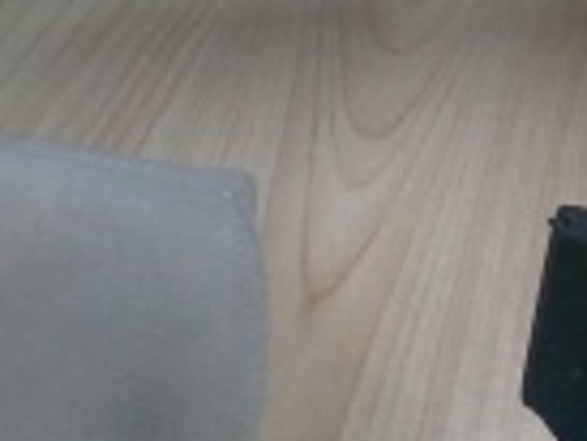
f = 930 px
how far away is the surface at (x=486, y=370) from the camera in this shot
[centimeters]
It's about 17.0 cm away.
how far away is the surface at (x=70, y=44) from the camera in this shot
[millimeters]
Roughly 224 mm.
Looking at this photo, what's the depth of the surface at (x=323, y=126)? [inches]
About 8.2 in.
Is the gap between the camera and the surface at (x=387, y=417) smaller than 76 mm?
no
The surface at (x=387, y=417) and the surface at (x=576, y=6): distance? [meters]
The distance is about 0.127 m.
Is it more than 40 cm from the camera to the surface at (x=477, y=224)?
no
